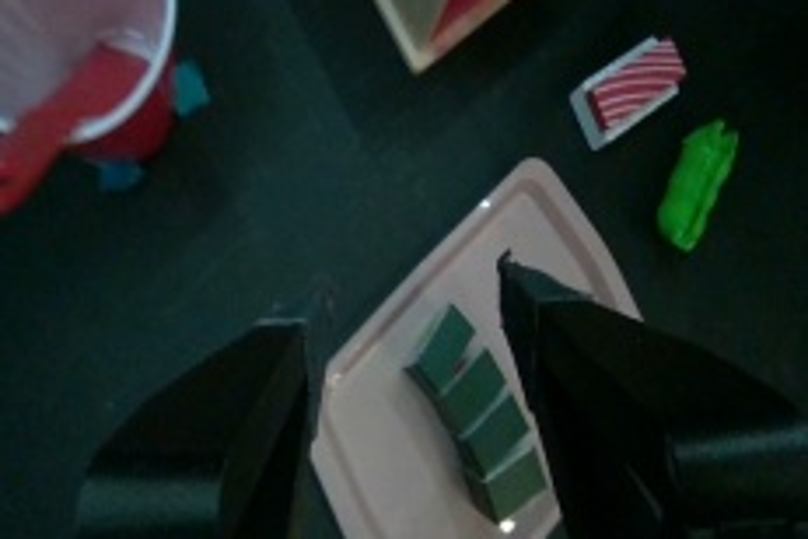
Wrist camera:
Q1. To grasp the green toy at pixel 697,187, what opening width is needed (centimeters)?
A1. Side to side, the width of the green toy at pixel 697,187 is about 3.5 centimeters.

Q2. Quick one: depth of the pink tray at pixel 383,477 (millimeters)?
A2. The z-distance from the camera to the pink tray at pixel 383,477 is 343 millimeters.

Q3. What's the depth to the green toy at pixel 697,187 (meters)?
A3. The distance between the lens and the green toy at pixel 697,187 is 0.404 meters.

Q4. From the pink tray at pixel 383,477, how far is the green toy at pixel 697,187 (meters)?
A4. distance from the pink tray at pixel 383,477 to the green toy at pixel 697,187 is roughly 0.277 meters

